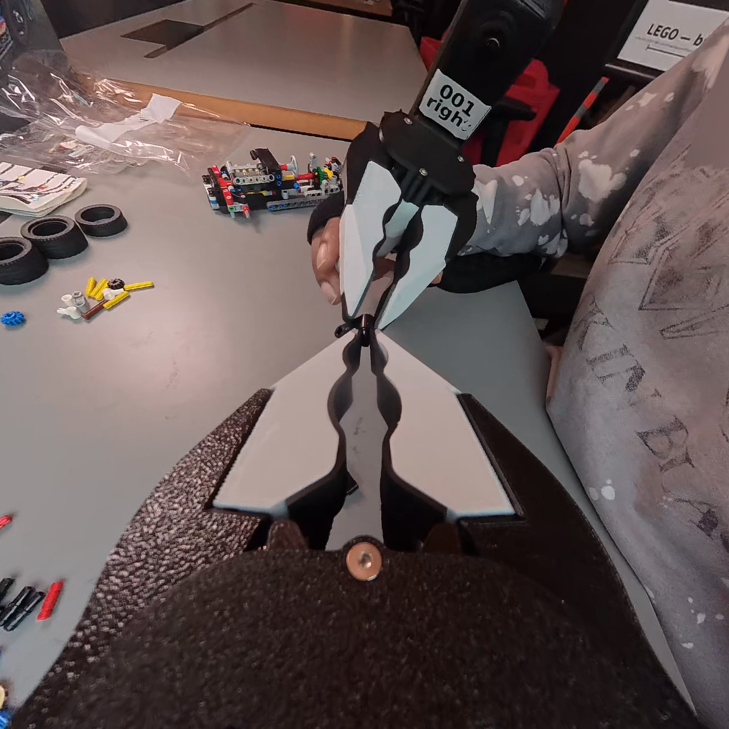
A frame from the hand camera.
Q1. The table located at (197, 374) to the point at (707, 469), how far, in metres?
A1. 0.342 metres

Q2. Which one is less deep in the scene, the table located at (197, 374) or the point at (5, 695)?
A2. the point at (5, 695)

Q3. Depth of the point at (707, 469) from the viewer, in metres?
A3. 0.171 metres

